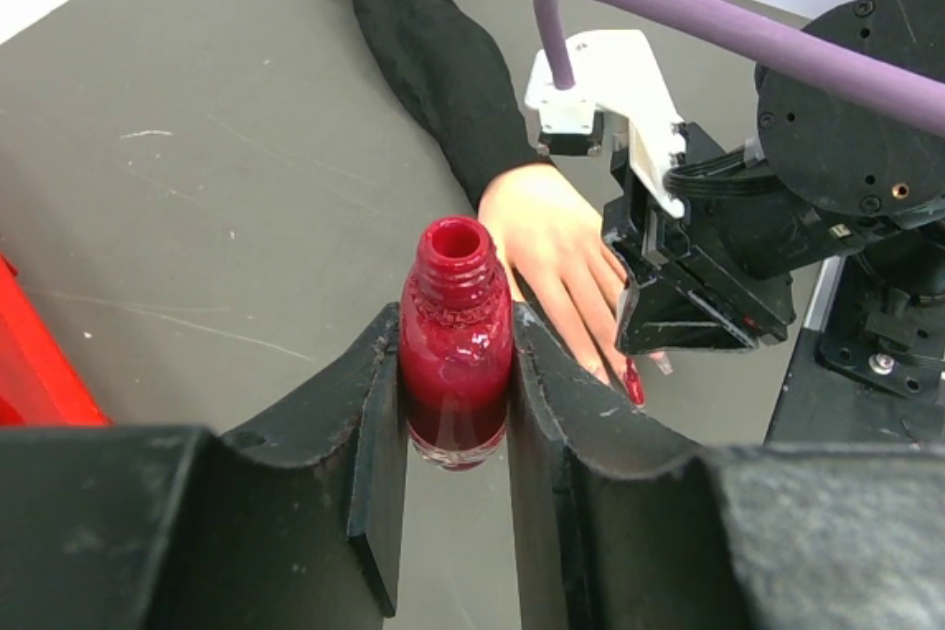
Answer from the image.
the red bottle @ [457, 342] measured width: 1.9 cm.
camera range to the red bottle @ [457, 342]: 10.2 cm.
